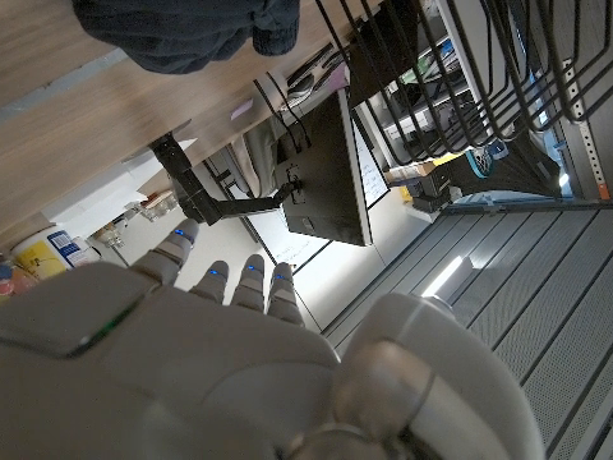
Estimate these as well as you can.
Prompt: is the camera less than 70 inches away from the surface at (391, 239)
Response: no

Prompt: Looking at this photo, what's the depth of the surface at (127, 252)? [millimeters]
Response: 1904 millimeters

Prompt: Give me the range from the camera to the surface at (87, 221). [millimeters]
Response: 777 millimeters

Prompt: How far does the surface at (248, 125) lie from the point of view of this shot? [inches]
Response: 43.9 inches

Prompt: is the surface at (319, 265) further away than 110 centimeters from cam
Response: yes

